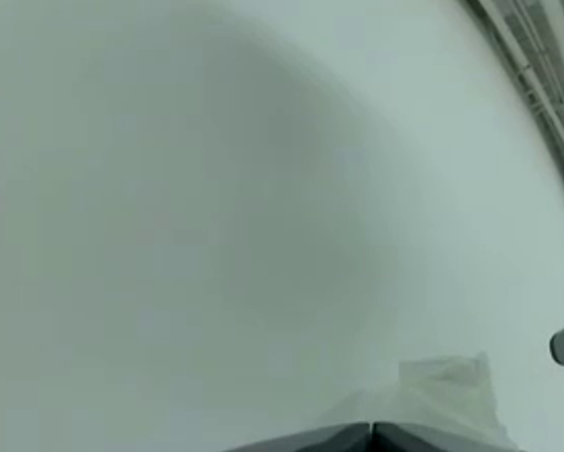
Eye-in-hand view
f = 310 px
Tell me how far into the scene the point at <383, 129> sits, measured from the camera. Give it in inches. The point at <383, 129> sits about 11.8 inches away.
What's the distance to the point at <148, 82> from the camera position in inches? I'd estimate 6.8 inches.
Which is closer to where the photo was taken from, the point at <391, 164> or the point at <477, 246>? It's the point at <391, 164>.
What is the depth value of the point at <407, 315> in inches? 9.4 inches or so.
